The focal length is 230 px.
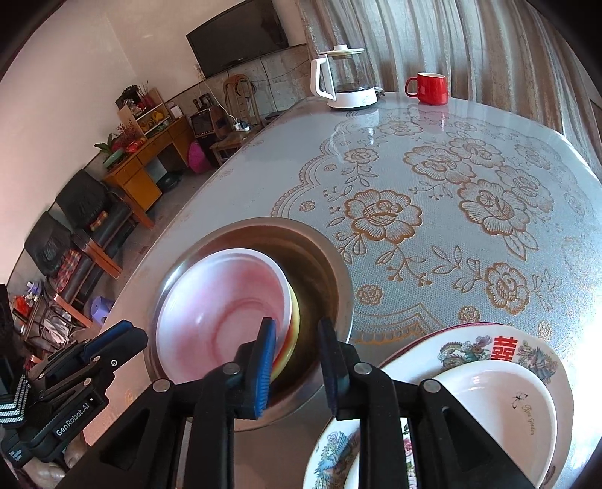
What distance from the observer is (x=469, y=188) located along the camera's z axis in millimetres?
231

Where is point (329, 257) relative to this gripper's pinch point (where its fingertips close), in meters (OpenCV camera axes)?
(0.022, -0.041, 0.033)

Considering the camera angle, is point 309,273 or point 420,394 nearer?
point 420,394

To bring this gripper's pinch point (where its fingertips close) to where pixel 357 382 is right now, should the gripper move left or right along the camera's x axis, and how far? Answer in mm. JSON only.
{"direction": "right", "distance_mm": 20}

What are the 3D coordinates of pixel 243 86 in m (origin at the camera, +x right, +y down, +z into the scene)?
(-0.494, -1.652, 1.663)

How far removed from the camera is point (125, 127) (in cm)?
183.5

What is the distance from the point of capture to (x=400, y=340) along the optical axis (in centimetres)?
16.0

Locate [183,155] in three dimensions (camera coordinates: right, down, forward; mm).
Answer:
(-1381, -1315, 2370)

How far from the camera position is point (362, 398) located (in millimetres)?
66

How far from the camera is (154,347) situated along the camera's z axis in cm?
15.3

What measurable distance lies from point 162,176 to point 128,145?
717 millimetres

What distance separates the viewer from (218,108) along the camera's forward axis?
75.91 inches

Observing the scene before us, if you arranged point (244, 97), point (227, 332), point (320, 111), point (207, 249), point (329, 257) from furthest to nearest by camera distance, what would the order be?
point (244, 97), point (320, 111), point (207, 249), point (227, 332), point (329, 257)

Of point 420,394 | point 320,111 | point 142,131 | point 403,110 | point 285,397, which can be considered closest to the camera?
point 420,394

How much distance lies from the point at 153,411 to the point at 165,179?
10.520 feet

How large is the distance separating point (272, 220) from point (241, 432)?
0.603ft

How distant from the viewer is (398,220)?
231 mm

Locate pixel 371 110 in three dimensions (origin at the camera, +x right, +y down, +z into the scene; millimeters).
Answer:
(184, -373, 456)

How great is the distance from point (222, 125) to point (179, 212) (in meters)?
2.219

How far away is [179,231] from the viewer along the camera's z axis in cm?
34.2

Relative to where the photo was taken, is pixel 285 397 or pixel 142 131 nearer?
pixel 285 397

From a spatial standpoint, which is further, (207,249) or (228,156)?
(228,156)

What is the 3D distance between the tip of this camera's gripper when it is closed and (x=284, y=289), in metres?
0.025

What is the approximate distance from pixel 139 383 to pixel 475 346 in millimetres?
316

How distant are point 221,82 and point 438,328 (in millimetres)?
2562

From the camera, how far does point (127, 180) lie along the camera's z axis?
185.5cm

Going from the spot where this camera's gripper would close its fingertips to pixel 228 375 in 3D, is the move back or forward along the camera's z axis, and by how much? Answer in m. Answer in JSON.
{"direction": "back", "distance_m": 0.057}
